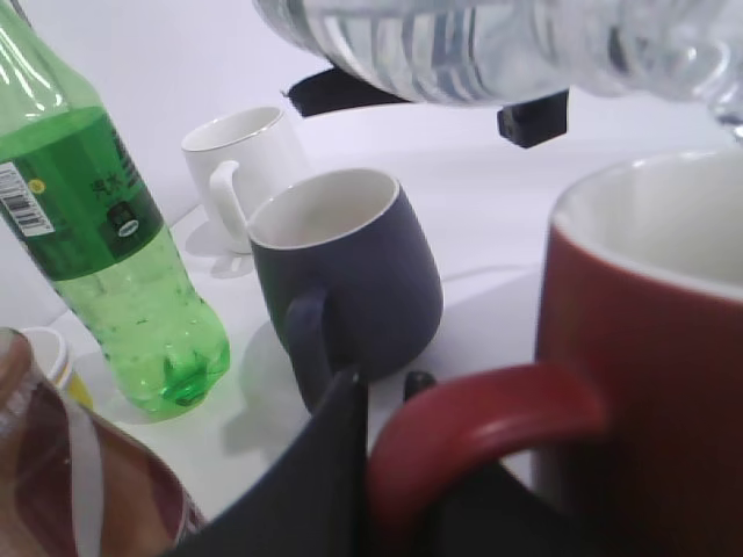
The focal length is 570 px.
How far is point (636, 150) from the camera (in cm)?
40.7
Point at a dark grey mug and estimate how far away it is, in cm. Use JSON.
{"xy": [354, 280], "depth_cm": 25.0}
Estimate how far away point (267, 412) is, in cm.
28.5
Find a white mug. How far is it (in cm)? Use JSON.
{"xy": [238, 174], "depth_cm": 40.4}
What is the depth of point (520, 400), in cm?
7.0
